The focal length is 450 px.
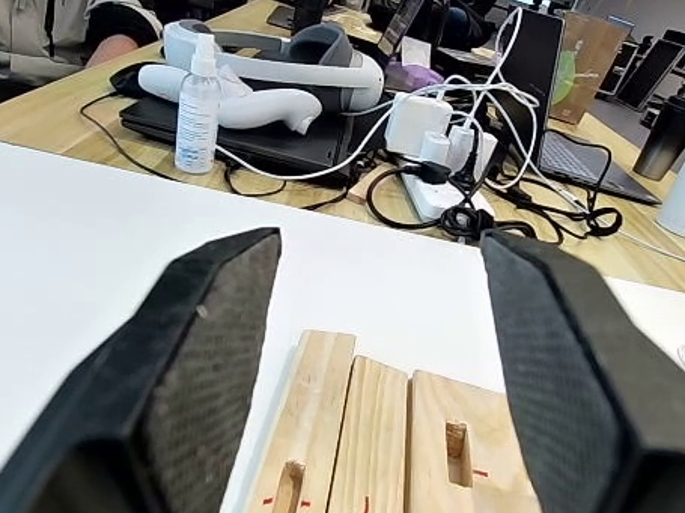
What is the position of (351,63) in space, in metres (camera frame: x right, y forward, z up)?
(0.013, 0.614, 0.266)

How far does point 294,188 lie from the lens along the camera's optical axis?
1.672ft

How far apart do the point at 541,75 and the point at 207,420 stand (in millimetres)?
792

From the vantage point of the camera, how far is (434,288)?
40.1 centimetres

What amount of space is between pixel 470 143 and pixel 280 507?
456 mm

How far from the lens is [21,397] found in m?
0.245

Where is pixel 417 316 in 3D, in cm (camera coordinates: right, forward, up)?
(6.1, 36.4, -4.8)

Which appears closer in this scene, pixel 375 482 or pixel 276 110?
pixel 375 482

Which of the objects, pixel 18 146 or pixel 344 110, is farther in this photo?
pixel 344 110

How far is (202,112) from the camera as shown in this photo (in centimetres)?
44.1

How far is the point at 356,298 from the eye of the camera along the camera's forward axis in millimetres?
365

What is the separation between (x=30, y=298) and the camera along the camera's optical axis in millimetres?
297

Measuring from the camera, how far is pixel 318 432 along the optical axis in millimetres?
240

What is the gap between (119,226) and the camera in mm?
373

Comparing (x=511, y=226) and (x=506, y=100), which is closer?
(x=511, y=226)

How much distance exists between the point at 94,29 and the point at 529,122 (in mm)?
783

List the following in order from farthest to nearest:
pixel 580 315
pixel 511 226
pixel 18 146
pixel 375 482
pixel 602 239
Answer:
pixel 602 239, pixel 511 226, pixel 18 146, pixel 375 482, pixel 580 315

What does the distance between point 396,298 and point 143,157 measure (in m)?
0.297

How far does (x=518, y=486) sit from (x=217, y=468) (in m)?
0.209

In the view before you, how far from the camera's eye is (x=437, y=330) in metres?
0.356

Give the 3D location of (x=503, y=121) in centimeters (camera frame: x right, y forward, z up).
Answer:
(24.2, 65.5, 20.4)

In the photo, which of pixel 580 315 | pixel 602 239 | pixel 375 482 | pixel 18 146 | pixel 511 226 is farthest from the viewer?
pixel 602 239

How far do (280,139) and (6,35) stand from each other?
609 millimetres
